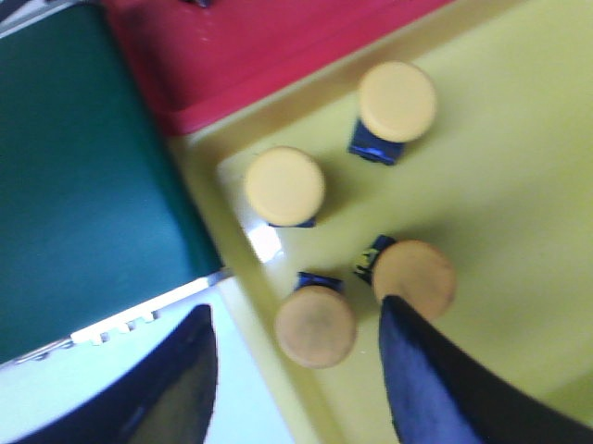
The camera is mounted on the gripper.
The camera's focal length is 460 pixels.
Seen through the back of a slide of this image, which side holds the yellow button seen at column 396, row 92, left or right?
Answer: Left
Which side of the yellow button seen at column 396, row 92 do I nudge, left or right, so it ends up closer to the middle of the image?
Answer: Right
Taking max over x of the image's centre point and the yellow tray seen at column 493, row 187, which would be picked, the object or the centre?
Answer: The object
